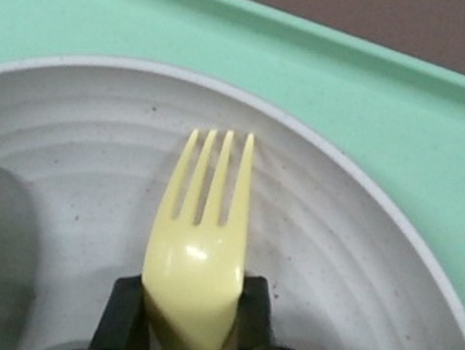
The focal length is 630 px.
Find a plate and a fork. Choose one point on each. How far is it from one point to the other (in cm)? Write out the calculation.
Plate: at (75, 139), depth ≈ 16.7 cm
Fork: at (194, 254), depth ≈ 15.0 cm
Gap in the image plane ≈ 4.2 cm
Depth gap = 16.7 - 15.0 = 1.7 cm
Straight-line distance = sqrt(gap in the image plane^2 + depth gap^2) = sqrt(4.2^2 + 1.7^2) = 4.5 cm
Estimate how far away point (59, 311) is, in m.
0.163
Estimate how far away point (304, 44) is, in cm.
17.8
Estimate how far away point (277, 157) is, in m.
0.161
